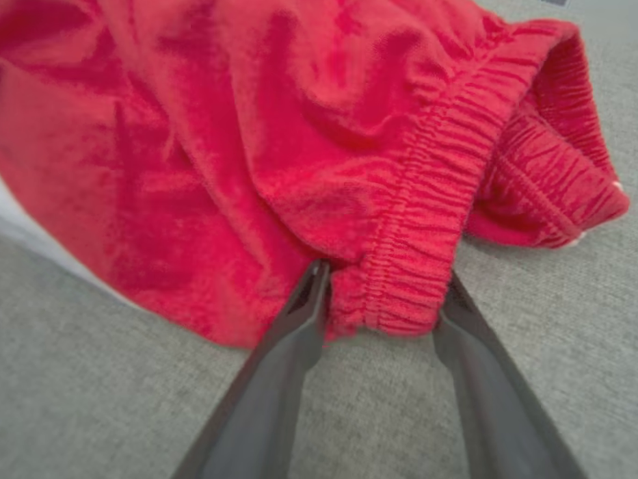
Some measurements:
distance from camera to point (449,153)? 8.2 cm
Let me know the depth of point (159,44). 9.6 cm
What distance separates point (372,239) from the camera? 8.9 cm
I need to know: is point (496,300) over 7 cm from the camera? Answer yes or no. Yes
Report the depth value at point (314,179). 9.3 cm
